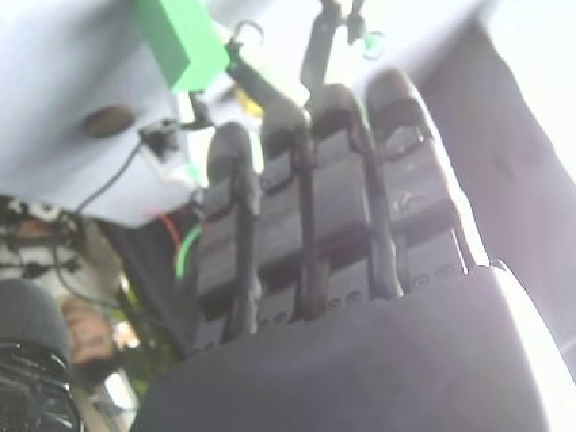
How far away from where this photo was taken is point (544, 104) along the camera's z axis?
625 mm

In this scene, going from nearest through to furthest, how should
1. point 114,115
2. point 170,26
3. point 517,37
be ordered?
point 170,26, point 114,115, point 517,37

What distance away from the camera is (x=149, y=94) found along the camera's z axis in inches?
15.23

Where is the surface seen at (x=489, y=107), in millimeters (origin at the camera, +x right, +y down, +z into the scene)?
(317, -169, 735)

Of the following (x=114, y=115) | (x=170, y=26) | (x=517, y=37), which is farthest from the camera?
(x=517, y=37)

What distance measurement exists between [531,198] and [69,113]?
655 mm

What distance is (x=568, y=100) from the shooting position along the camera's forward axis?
599 mm

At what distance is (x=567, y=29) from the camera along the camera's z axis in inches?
22.04

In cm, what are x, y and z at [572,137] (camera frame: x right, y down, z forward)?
(37.7, -10.3, 61.8)

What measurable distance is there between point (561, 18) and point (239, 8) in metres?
0.42

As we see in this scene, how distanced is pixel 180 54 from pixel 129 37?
0.07 m

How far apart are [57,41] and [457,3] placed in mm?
475

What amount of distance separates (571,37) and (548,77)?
0.181 ft

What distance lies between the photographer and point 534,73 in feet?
2.02

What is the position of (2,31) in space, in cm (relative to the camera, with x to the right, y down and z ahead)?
(-15.8, -10.1, 24.7)

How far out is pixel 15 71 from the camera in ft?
0.92

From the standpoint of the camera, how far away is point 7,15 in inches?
9.43

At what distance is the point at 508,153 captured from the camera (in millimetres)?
723

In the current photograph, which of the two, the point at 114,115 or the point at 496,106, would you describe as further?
the point at 496,106

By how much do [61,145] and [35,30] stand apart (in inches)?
5.56

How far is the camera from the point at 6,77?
28.0cm

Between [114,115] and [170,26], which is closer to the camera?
[170,26]

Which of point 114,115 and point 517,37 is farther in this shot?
point 517,37
